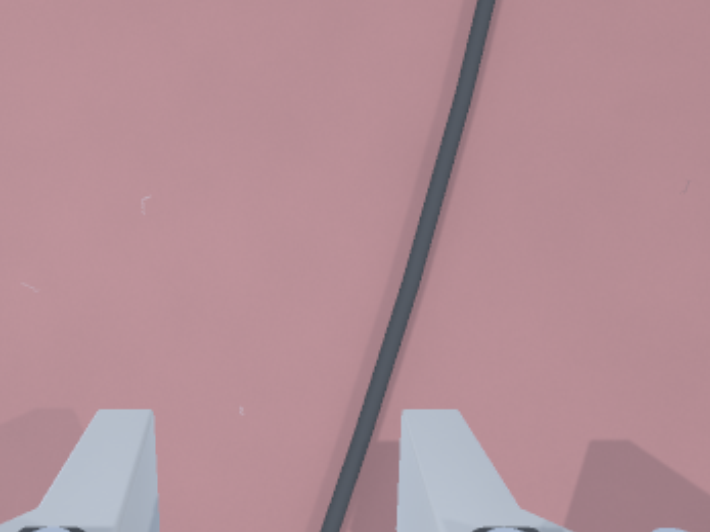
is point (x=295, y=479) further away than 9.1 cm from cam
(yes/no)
Yes.

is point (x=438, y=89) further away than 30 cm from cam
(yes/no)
No.

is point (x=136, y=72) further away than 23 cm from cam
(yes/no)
No.

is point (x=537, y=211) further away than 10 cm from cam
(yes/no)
Yes.

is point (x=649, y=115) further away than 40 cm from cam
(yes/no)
No.

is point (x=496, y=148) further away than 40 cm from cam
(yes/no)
No.

